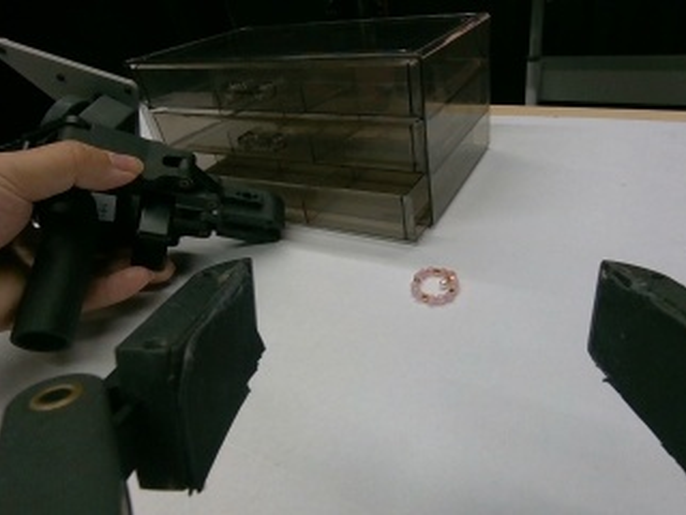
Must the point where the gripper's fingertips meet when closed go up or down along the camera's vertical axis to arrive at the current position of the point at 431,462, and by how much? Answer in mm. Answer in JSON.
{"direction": "down", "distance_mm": 67}

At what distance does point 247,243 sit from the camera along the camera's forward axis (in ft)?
1.034

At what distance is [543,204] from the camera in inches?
11.47

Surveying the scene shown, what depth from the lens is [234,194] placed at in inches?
11.40

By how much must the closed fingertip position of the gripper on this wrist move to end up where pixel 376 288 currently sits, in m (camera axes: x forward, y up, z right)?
(0.140, -0.010, 0.000)

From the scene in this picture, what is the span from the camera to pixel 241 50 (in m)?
0.395

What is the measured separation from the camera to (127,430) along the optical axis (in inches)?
2.61

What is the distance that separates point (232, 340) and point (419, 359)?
0.135m

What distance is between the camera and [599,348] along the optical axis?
0.299 ft

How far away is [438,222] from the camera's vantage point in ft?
0.968

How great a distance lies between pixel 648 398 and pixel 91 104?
1.007 ft

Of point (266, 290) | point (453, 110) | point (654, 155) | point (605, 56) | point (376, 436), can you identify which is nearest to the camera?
point (376, 436)

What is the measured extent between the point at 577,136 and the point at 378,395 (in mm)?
298

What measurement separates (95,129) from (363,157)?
0.144 m

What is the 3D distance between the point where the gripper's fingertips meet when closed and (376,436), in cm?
9.0

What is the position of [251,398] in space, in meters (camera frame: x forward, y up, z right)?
(0.204, -0.060, -0.039)

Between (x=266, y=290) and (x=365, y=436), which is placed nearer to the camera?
(x=365, y=436)

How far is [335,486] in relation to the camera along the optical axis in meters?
0.164

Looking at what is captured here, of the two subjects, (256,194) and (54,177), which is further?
(256,194)

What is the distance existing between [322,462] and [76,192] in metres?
0.181

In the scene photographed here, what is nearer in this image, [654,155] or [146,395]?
[146,395]

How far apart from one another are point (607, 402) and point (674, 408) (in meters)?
0.113

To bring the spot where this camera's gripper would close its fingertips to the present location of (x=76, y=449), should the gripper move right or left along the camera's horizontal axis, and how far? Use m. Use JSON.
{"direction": "left", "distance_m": 0.047}

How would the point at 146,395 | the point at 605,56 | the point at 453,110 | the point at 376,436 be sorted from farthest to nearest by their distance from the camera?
the point at 605,56 → the point at 453,110 → the point at 376,436 → the point at 146,395

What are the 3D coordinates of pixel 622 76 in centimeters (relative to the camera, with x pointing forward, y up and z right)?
(152.3, 62.7, 96.7)

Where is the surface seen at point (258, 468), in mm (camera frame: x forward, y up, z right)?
(175, -78, -31)

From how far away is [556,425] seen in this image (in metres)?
0.165
